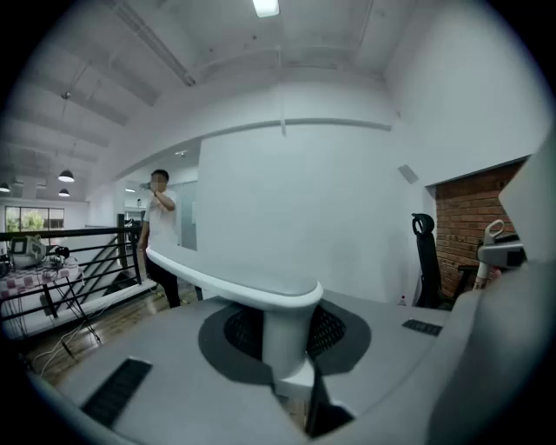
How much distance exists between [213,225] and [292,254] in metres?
0.857

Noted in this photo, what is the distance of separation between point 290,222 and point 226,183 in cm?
76.8

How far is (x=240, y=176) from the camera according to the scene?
4.109 ft

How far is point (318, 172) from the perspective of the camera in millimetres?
1160

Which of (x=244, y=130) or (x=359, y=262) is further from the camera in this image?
(x=244, y=130)

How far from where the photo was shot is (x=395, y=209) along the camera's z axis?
106.2 cm

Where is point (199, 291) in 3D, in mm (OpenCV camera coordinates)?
(-971, 854, 1346)

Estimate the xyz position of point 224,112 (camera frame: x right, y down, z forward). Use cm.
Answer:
(-65.3, -131.2, 123.8)

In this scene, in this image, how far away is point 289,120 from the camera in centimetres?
115.4

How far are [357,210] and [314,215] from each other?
419 mm

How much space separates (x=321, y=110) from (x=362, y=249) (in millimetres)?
1465

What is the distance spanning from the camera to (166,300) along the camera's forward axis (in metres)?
1.263

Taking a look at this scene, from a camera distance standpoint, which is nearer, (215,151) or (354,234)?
(354,234)

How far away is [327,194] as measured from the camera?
114.9 centimetres

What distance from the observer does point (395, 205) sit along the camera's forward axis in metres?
1.063

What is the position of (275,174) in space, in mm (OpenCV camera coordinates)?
(-31, -454, 1209)

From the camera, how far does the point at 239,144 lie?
1.260m

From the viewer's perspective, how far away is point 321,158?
1.157 metres

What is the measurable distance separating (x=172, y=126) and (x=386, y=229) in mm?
3013

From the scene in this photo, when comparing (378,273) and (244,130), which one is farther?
(244,130)

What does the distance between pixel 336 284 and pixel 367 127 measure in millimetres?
1691
